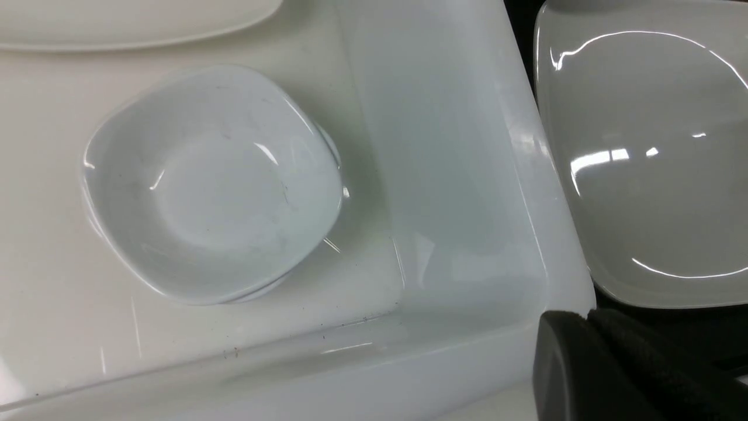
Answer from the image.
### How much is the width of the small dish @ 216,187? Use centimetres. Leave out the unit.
12.5

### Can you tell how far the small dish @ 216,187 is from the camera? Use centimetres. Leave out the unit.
30.1

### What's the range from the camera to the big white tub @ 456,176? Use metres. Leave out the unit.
0.257

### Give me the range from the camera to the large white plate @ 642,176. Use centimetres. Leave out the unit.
39.9

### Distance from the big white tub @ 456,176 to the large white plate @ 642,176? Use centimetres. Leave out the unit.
21.5

